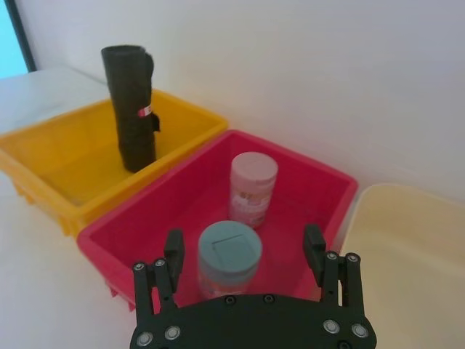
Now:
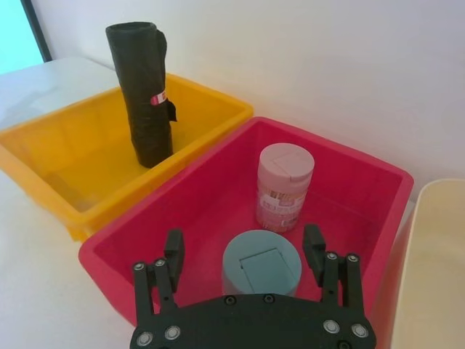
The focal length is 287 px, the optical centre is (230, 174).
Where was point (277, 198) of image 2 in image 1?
[246, 198]
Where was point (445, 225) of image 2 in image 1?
[384, 221]
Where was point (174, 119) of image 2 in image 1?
[158, 130]
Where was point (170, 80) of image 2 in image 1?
[155, 95]
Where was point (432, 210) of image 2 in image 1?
[373, 209]
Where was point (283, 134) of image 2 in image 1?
[253, 145]
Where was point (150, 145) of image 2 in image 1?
[135, 152]
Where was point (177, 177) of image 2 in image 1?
[161, 179]
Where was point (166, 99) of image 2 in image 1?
[151, 112]
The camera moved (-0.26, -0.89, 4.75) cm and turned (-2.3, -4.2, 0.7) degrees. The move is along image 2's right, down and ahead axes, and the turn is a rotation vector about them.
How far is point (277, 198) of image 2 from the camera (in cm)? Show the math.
Match in image 1: (246, 198)
Lens distortion: small
Corrected for the turn = (246, 198) rotated by (2.3, 4.2, -0.7) degrees = (267, 186)
Shift in y = 186 - 198 = -12 px
Pixels from centre = 186 - 174 = 12 px
Depth = (focal length * move down - pixels from centre * move ahead) / shift = (287 * (-0.89) - 12 * 4.75) / (-12) = (-255.43 - 57) / (-12) = -312.43 / (-12) = 26.0 cm
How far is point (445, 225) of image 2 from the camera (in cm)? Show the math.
Match in image 1: (384, 221)
Lens distortion: small
Corrected for the turn = (384, 221) rotated by (2.3, 4.2, -0.7) degrees = (412, 209)
Shift in x = 412 - 445 = -33 px
Pixels from centre = 412 - 230 = 182 px
Depth = (focal length * move right - pixels from centre * move ahead) / shift = (287 * (-0.26) - 182 * 4.75) / (-33) = (-74.62 - 864.5) / (-33) = -939.12 / (-33) = 28.5 cm
